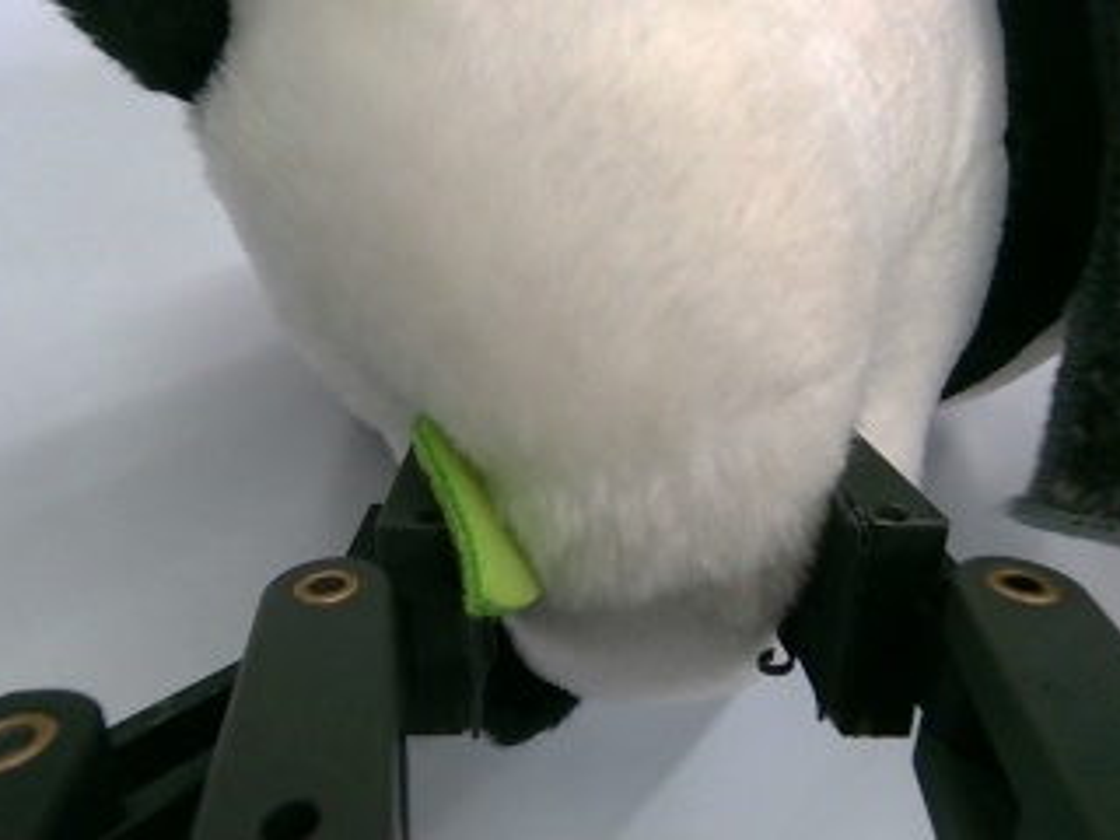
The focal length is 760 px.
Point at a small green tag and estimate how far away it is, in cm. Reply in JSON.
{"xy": [502, 586], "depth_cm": 7.5}
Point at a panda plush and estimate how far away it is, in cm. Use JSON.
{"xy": [628, 222], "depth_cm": 6.9}
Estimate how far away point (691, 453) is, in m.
0.075
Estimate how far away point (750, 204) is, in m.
0.071
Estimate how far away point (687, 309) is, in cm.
7.1
